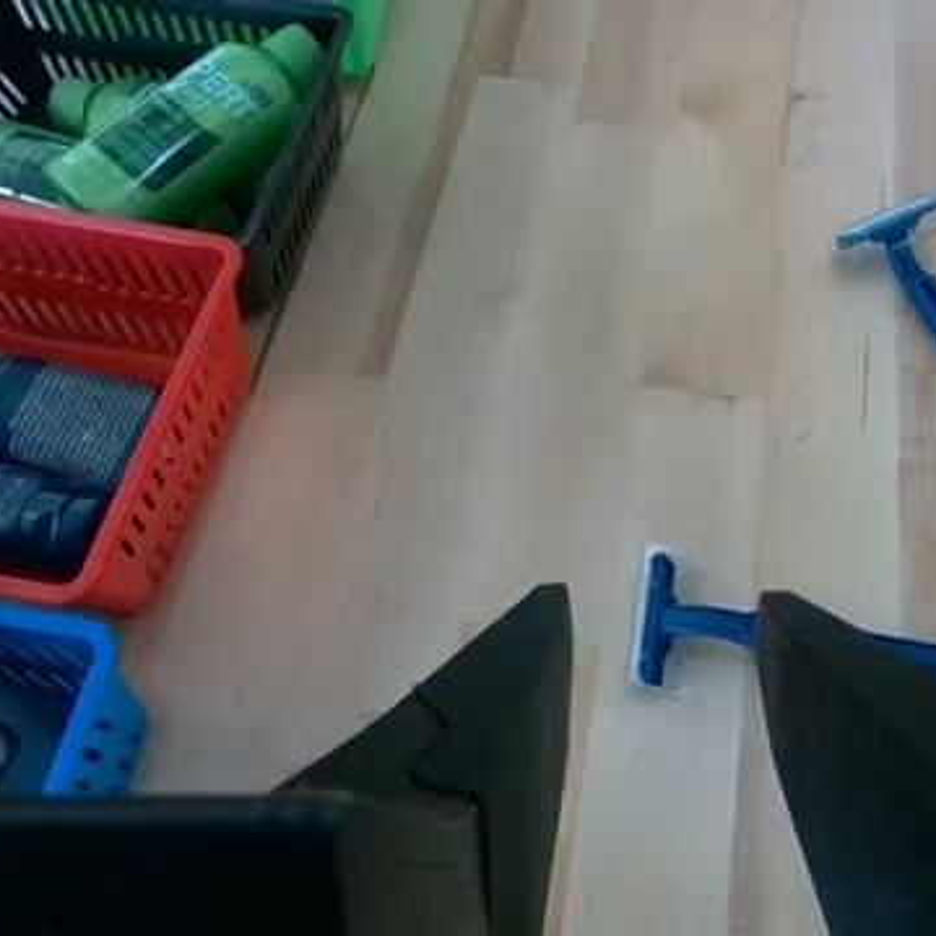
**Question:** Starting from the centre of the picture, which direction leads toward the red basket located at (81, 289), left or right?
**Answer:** left

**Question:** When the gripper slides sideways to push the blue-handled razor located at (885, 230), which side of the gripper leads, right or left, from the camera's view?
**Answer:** right

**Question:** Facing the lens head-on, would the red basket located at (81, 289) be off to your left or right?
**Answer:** right

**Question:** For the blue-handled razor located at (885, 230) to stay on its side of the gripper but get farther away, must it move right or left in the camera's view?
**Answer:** right

